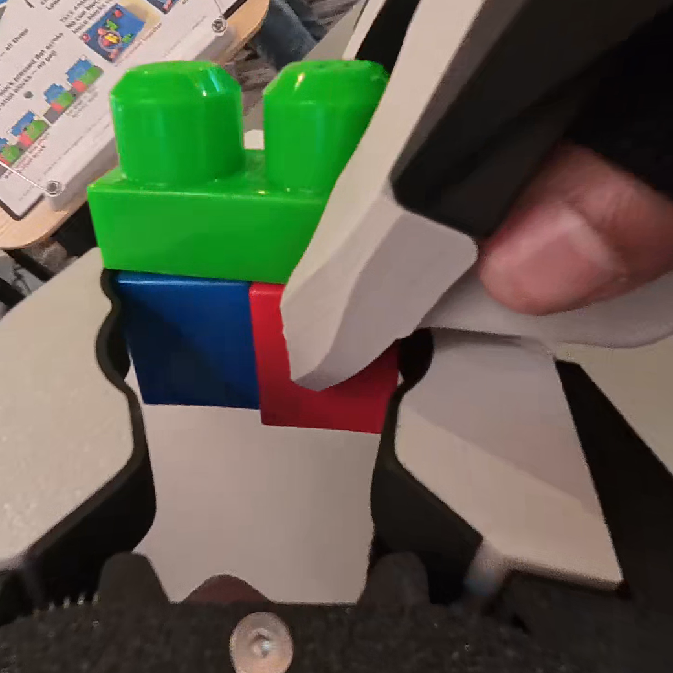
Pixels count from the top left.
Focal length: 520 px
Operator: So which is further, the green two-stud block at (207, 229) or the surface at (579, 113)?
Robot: green two-stud block at (207, 229)
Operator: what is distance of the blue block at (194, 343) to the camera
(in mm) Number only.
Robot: 118
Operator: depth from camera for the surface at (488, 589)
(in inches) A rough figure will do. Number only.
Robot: 3
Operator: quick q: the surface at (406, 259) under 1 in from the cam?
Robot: no
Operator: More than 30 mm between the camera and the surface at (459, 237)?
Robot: yes
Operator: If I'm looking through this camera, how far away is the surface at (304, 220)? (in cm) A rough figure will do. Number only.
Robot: 10
